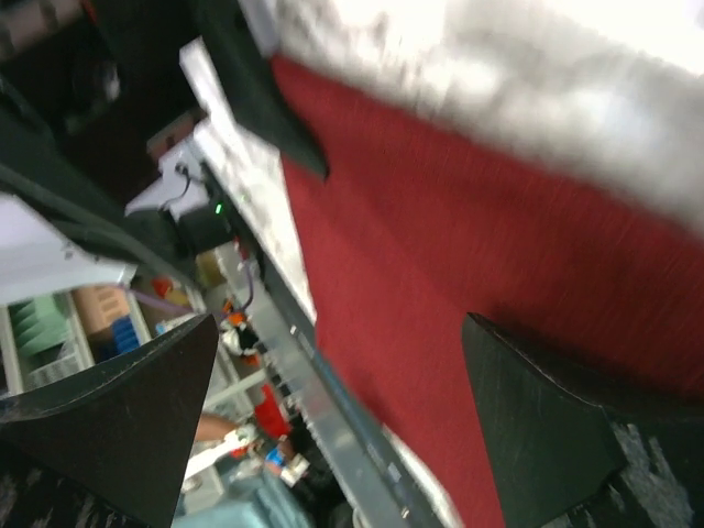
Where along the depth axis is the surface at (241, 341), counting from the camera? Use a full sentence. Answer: The camera depth at the surface at (241, 341) is 227.7 centimeters.
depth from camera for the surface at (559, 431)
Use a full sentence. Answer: The range from the camera to the surface at (559, 431) is 7.9 centimeters.
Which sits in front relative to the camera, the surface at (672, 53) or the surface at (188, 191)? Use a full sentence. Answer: Between the surface at (672, 53) and the surface at (188, 191), the one closer to the camera is the surface at (672, 53).
